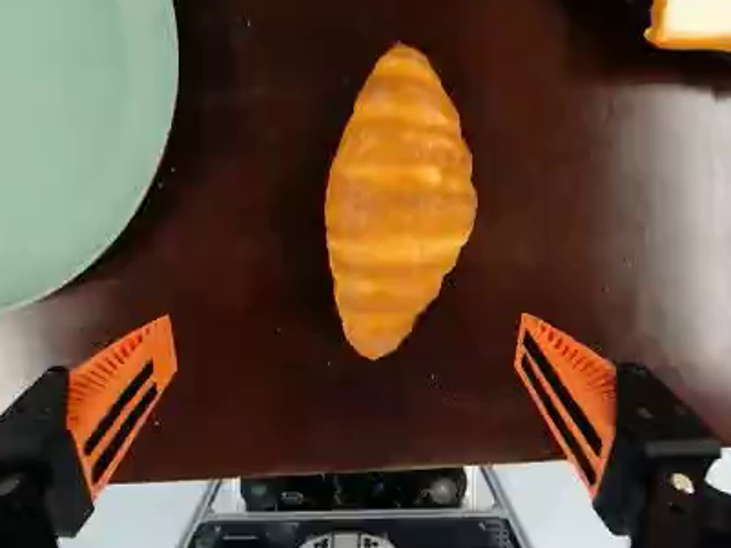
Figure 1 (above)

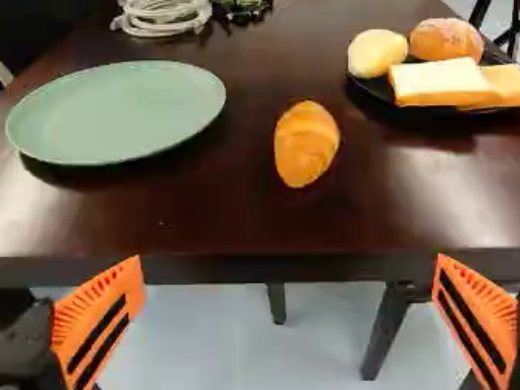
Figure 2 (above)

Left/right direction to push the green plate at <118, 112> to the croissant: right.
